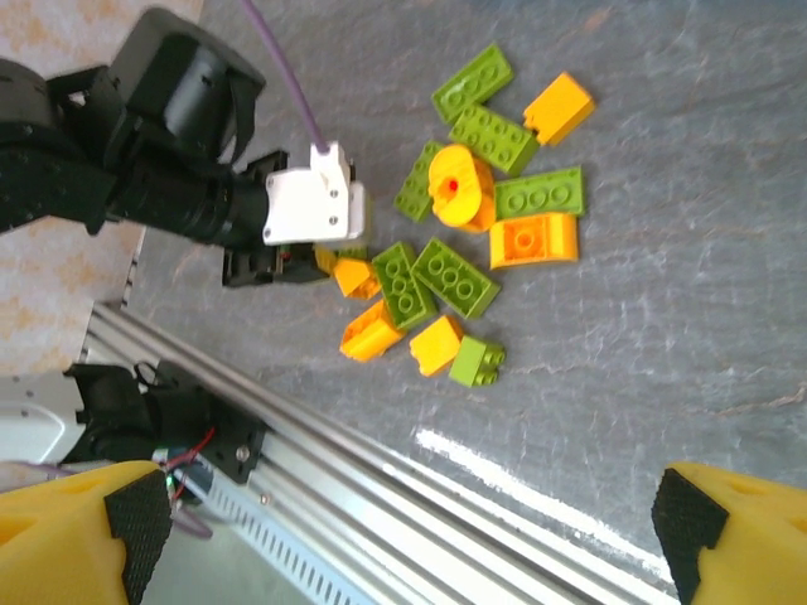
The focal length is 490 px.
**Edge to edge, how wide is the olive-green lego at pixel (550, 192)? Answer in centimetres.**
Approximately 2.8 centimetres

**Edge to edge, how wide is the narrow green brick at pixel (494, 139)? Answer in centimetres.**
Approximately 3.3 centimetres

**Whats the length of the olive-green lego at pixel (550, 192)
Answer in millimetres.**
Approximately 64 millimetres

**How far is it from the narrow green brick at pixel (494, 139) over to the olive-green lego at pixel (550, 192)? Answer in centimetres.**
Approximately 6.1 centimetres

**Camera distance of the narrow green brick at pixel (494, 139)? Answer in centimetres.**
Approximately 36.7 centimetres

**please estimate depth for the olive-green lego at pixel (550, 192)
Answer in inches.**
Approximately 13.6 inches

